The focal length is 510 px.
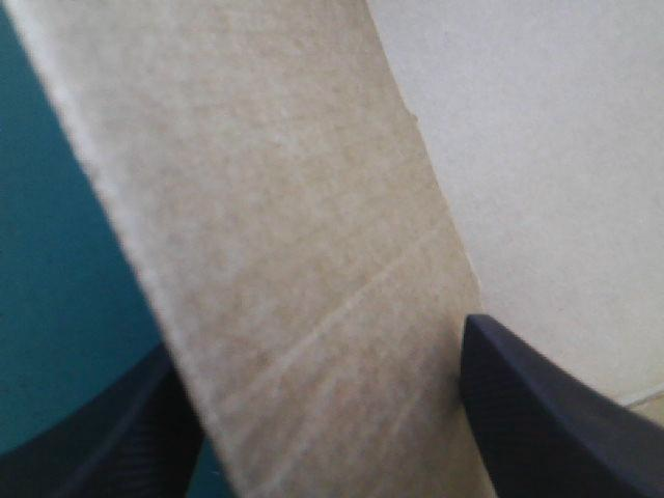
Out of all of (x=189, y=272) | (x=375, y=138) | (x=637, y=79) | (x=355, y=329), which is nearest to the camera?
(x=189, y=272)

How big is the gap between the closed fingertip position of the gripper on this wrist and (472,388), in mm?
31

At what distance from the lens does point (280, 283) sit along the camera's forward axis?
0.083m

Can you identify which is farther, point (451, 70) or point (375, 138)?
point (451, 70)

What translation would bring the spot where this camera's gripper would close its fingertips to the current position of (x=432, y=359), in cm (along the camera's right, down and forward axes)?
(2.3, 0.1, 0.1)

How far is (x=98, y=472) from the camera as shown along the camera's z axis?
6.7cm

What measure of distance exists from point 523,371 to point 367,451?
0.099 ft

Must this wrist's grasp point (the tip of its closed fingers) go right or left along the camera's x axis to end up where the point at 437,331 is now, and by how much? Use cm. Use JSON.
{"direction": "right", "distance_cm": 2.6}

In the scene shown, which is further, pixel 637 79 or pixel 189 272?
pixel 637 79

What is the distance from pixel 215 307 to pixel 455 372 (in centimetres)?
8.2

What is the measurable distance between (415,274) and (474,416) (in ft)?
0.114

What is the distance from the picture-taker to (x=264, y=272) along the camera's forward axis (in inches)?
3.15

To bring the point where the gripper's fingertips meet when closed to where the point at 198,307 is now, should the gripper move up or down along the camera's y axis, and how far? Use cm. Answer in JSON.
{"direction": "up", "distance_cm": 2.0}

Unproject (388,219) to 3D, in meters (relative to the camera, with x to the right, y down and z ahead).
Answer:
(0.015, -0.001, 0.125)

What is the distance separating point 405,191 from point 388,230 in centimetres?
2.2

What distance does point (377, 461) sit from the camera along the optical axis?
0.300 feet

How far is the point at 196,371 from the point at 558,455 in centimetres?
5.2

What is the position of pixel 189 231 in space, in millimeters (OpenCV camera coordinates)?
(-19, 1, 70)

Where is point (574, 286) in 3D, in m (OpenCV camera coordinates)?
(0.081, 0.021, 0.170)

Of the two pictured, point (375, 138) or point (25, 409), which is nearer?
point (375, 138)

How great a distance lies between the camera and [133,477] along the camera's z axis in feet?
0.257

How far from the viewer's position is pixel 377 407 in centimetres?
9.6

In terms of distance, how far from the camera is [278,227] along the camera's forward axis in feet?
0.283

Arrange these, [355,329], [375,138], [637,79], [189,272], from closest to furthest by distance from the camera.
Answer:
[189,272], [355,329], [375,138], [637,79]

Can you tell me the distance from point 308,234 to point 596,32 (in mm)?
130

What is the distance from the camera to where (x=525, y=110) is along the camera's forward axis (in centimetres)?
16.8

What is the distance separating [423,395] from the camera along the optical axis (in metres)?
0.112
